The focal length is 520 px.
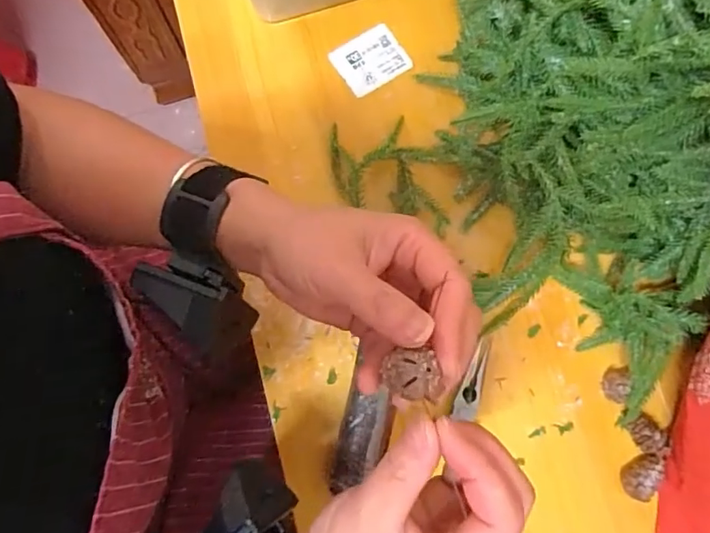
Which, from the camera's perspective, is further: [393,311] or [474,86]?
[474,86]

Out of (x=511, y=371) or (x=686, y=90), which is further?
(x=511, y=371)

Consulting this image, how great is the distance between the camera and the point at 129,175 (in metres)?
0.29

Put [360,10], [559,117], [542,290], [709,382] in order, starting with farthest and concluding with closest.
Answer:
[360,10] > [542,290] > [559,117] > [709,382]

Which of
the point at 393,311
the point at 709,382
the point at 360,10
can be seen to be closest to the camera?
the point at 393,311

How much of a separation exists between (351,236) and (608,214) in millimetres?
233

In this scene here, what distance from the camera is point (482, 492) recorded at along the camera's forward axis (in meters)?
0.19

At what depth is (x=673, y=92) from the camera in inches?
13.70

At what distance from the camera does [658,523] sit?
0.38 meters

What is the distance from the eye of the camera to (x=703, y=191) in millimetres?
361

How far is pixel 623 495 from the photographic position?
39.2 cm

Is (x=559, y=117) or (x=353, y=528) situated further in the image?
(x=559, y=117)

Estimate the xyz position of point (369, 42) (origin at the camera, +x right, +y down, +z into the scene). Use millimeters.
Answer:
(13, -197, 457)

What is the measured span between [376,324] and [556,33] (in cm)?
29.1

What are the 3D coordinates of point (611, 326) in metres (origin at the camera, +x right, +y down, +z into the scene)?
(0.196, 0.046, 0.397)

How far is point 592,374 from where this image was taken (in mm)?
407

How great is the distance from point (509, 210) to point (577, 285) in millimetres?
81

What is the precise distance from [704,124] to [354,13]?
0.29 m

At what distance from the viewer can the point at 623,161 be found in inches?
14.66

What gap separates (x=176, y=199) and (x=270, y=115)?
19.0 cm

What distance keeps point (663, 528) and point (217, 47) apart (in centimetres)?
51.4

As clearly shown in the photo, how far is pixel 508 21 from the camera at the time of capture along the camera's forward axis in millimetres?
398

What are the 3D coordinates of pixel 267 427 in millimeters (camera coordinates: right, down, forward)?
(-76, 139, 451)
